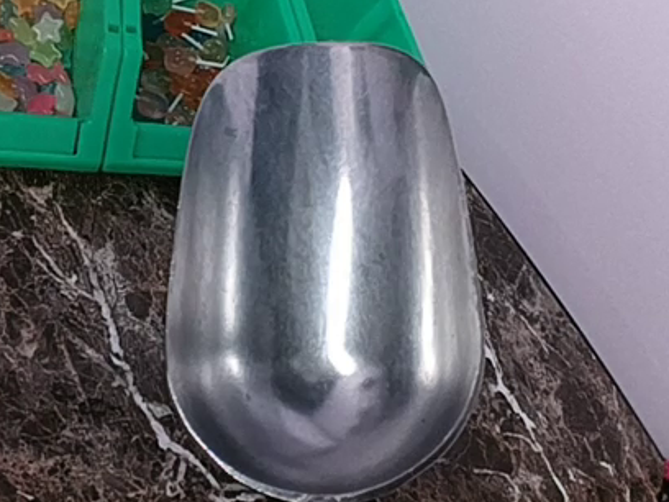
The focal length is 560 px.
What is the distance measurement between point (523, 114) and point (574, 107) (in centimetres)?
5.1

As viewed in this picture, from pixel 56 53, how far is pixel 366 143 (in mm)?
297

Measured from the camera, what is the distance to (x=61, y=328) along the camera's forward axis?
265 mm

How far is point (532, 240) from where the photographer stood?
1.824 ft

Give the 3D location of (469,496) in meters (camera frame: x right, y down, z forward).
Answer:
(0.098, 0.177, 0.372)

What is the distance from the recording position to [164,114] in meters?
0.344

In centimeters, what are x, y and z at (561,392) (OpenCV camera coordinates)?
(21.1, 13.2, 48.3)

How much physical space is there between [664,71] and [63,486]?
51.9 cm

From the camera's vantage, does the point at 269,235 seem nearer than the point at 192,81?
Yes

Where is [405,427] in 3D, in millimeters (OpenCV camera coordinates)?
(11, 27, 84)

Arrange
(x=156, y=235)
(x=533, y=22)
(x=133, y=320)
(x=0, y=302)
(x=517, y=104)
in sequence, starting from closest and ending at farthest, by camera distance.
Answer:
(x=0, y=302), (x=133, y=320), (x=156, y=235), (x=533, y=22), (x=517, y=104)

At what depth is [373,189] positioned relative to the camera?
0.093 meters

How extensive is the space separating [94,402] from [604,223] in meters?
0.466

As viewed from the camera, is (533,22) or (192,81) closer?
(192,81)

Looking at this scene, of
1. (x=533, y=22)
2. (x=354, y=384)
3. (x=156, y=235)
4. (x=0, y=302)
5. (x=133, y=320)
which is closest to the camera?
(x=354, y=384)

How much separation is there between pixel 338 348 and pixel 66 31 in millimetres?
331

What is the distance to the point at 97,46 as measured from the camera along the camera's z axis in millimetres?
275

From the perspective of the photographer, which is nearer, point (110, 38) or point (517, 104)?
point (110, 38)

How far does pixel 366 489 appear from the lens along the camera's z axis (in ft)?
0.277

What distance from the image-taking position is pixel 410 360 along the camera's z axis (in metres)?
0.086

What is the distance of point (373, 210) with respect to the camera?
92 mm

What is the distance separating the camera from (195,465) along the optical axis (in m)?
0.277

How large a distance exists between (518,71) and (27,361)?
45.4 cm
